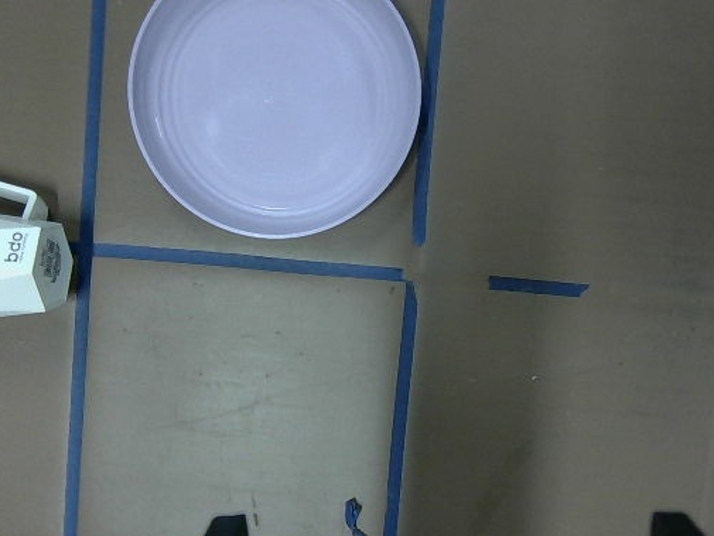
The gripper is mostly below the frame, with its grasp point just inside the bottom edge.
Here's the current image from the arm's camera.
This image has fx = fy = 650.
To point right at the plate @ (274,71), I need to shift 10 cm left and 18 cm up.
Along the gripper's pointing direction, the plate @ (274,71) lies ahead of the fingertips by 32 cm.
